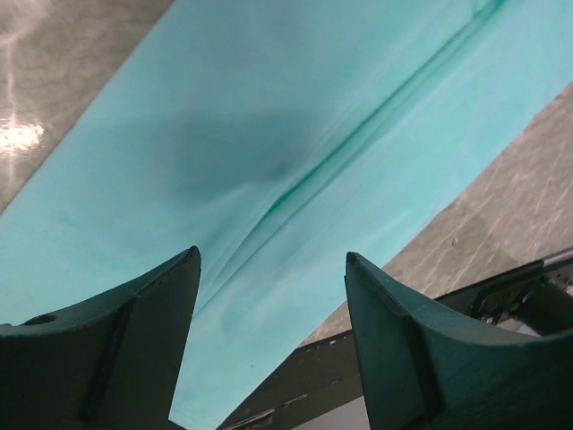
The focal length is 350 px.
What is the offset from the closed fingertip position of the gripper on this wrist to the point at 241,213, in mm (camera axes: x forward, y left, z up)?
(63, 21, 20)

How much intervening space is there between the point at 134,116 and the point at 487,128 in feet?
0.82

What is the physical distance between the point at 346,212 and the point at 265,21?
0.13 m

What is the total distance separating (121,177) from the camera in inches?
6.77

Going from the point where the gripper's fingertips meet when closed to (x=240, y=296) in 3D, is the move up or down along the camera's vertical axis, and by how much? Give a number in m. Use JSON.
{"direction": "down", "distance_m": 0.038}

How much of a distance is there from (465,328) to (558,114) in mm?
323

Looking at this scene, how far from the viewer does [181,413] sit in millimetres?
272

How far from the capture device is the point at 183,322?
12.8 centimetres

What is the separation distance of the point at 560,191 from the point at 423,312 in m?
0.39

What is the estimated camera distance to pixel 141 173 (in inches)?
6.89

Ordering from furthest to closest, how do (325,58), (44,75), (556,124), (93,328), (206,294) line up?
(556,124), (206,294), (325,58), (44,75), (93,328)

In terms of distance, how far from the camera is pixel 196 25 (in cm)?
15.3

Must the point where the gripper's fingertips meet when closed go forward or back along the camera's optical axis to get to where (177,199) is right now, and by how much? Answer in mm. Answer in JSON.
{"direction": "forward", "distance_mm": 41}

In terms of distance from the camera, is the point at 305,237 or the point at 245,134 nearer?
the point at 245,134

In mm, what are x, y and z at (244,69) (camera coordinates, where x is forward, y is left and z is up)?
(171, 20, 73)

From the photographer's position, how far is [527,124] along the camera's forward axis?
289mm

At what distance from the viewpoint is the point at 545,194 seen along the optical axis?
36.0 centimetres

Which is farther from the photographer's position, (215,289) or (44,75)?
(215,289)

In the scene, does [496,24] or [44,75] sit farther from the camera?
[496,24]

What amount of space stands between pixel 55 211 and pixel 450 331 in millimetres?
175

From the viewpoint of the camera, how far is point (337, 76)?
0.19 m

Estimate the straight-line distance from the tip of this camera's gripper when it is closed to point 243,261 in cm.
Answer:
8.6

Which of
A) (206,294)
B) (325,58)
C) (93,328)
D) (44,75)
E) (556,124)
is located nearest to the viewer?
(93,328)

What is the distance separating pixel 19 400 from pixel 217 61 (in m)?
0.15

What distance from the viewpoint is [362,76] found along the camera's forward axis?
20.0 cm

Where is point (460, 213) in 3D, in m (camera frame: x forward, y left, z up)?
(0.311, -0.156, 0.003)

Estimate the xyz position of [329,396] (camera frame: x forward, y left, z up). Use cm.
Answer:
(36.5, -4.6, -18.8)
